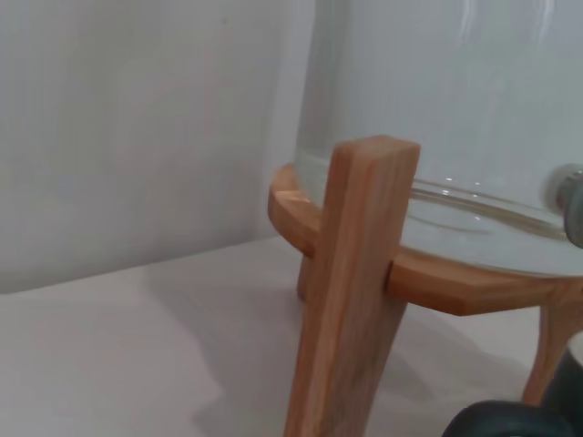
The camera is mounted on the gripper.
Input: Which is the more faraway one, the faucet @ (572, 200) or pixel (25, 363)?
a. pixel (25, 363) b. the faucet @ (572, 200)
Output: a
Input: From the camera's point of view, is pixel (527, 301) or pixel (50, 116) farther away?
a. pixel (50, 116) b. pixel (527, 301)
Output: a
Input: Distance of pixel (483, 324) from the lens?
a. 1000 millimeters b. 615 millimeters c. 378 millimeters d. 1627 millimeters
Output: c
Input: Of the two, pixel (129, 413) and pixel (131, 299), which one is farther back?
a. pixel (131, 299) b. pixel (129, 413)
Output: a
